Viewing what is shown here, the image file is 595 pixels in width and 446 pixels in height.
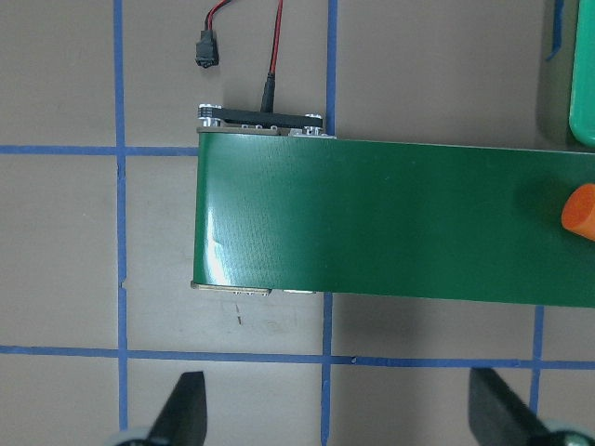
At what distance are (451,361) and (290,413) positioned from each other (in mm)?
196

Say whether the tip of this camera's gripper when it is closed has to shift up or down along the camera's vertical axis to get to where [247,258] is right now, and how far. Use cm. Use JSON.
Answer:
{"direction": "up", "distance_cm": 2.4}

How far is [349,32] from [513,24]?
178mm

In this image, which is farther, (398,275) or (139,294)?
(139,294)

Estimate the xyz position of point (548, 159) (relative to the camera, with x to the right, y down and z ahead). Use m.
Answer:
(0.234, -0.062, 0.405)

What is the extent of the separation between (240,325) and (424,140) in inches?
11.67

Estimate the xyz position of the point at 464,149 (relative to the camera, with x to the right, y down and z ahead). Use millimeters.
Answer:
(155, -71, 407)

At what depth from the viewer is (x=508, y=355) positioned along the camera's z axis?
0.49 metres

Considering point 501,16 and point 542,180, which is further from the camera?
point 501,16

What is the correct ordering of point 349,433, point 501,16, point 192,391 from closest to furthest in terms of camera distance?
point 192,391, point 501,16, point 349,433

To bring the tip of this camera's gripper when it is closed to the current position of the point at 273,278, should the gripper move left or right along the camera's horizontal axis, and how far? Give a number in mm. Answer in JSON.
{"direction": "left", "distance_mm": 38}

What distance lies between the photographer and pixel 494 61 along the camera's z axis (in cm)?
47.0

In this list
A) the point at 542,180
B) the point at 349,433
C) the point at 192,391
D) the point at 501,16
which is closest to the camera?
the point at 192,391

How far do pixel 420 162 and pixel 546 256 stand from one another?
0.15m

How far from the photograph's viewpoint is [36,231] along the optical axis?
502 millimetres

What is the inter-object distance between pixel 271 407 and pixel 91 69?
0.44 metres

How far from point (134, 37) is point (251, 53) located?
0.13 metres

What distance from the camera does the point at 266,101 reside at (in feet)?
1.56

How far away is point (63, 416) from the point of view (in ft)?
1.70

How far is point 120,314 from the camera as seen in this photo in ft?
1.66

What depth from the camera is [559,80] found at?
1.537ft

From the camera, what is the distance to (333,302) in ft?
1.62

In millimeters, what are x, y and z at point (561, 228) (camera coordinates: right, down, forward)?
(249, 3, 409)

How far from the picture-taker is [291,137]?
0.41 metres

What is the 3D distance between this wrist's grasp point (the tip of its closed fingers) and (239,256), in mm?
270

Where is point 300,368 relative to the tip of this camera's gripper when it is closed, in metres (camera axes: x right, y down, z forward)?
(-0.012, 0.110, 0.342)

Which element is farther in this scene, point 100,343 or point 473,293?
point 100,343
